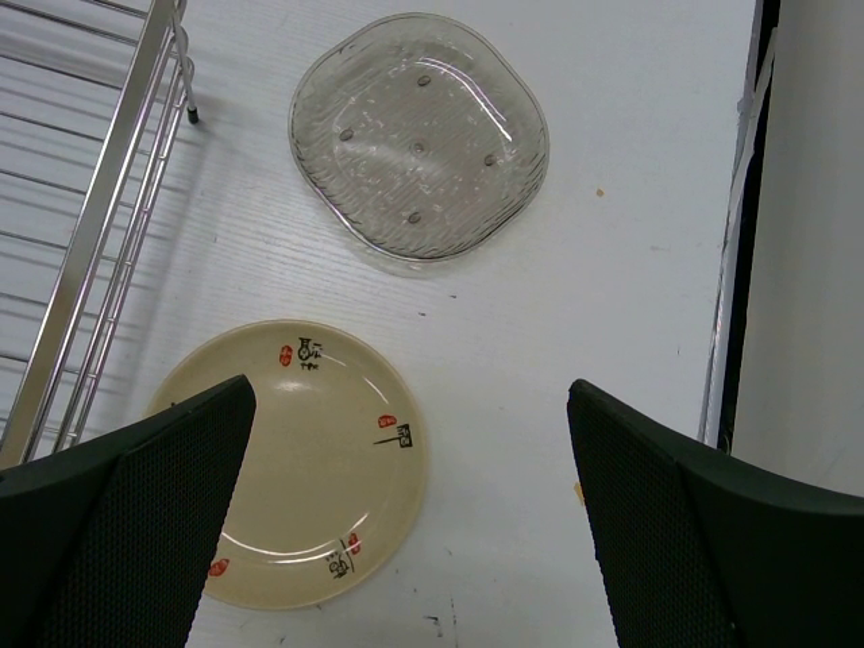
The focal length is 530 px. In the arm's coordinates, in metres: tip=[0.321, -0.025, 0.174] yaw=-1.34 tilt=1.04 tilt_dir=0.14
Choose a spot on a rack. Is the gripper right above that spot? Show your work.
Rack: pixel (85, 64)
Where the gripper would land: (379, 400)
Error right in the picture ≈ -0.176 m
Error up in the picture ≈ 0.192 m
Picture right, in the arm's axes = (cos(yaw), sin(yaw)) = (cos(-1.34), sin(-1.34)) = (0.229, -0.973)
Picture up, in the arm's axes = (-sin(yaw), cos(yaw)) = (0.973, 0.229)
Move = error right × picture right + error up × picture up = -0.176 × (0.229, -0.973) + 0.192 × (0.973, 0.229) = (0.147, 0.215) m
New position = tip + move = (0.321, -0.025) + (0.147, 0.215) = (0.468, 0.190) m
Distance to move = √(0.147² + 0.215²) = 0.260 m
Lined up (within 0.02 m)? 0.260 ≥ 0.02, so no
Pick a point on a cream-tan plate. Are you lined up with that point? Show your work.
Cream-tan plate: pixel (328, 493)
Where the gripper would land: (379, 400)
Error right in the picture ≈ -0.027 m
Error up in the picture ≈ -0.052 m
Picture right, in the arm's axes = (cos(yaw), sin(yaw)) = (cos(-1.34), sin(-1.34)) = (0.229, -0.973)
Picture up, in the arm's axes = (-sin(yaw), cos(yaw)) = (0.973, 0.229)
Move = error right × picture right + error up × picture up = -0.027 × (0.229, -0.973) + (-0.052) × (0.973, 0.229) = (-0.057, 0.014) m
New position = tip + move = (0.321, -0.025) + (-0.057, 0.014) = (0.264, -0.011) m
Distance to move = √((-0.057)² + 0.014²) = 0.059 m
Lined up (within 0.02 m)? 0.059 ≥ 0.02, so no
